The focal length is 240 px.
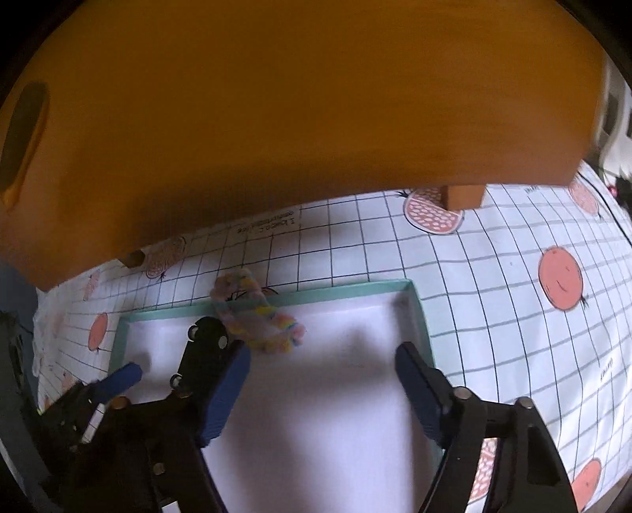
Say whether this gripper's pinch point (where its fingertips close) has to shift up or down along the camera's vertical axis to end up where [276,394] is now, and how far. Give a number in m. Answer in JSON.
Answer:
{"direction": "down", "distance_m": 0.046}

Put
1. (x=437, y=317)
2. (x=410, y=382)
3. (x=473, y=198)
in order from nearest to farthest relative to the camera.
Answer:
(x=410, y=382) < (x=437, y=317) < (x=473, y=198)

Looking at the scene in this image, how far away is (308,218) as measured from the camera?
23.6 cm

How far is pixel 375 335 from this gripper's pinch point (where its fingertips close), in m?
0.048

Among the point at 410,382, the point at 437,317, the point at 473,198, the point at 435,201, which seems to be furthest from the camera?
the point at 435,201

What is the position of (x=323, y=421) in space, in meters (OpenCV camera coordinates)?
(0.003, 0.095, 0.139)

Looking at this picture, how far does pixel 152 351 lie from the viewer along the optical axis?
0.648ft

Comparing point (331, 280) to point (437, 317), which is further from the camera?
point (331, 280)

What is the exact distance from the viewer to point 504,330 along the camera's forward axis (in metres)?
0.137

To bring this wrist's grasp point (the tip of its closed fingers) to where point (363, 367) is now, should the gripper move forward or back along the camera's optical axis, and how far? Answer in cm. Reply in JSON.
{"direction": "forward", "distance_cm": 2.2}

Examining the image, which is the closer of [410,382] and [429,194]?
[410,382]

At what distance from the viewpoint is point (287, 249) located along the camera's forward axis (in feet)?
0.727

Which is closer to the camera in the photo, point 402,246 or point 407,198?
point 402,246

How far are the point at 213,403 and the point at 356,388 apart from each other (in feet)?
0.336

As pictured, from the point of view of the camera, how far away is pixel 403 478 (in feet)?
0.347

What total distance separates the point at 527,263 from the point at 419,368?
164 mm

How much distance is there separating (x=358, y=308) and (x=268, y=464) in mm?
133

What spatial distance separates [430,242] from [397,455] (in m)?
0.165

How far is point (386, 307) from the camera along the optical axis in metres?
0.167

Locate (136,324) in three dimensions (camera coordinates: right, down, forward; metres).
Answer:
(-0.200, 0.052, 0.207)

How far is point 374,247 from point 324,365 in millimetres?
104

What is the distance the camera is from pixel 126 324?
202mm

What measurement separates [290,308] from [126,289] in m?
0.272

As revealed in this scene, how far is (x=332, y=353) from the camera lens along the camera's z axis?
0.161 metres

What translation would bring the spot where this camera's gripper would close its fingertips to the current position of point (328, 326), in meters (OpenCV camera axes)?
(0.005, -0.002, 0.042)

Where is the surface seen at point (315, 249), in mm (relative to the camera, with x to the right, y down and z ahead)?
(-4, -25, 214)

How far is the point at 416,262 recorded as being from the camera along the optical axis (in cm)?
18.3
